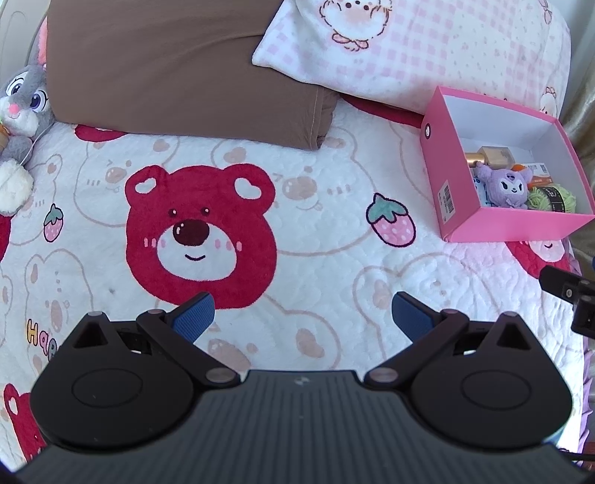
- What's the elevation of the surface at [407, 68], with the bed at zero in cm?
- Approximately 11.2 centimeters
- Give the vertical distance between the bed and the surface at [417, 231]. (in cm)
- Approximately 0.0 centimeters
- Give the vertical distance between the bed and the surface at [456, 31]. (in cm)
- Approximately 17.3 centimeters
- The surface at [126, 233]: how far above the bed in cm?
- Approximately 0.0 centimeters
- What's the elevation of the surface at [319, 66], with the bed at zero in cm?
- Approximately 11.2 centimeters
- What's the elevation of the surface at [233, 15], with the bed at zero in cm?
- Approximately 16.6 centimeters
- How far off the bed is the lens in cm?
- Approximately 33.1 centimeters
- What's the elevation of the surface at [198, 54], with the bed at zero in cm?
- Approximately 12.2 centimeters
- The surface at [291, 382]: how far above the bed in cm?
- Approximately 26.3 centimeters
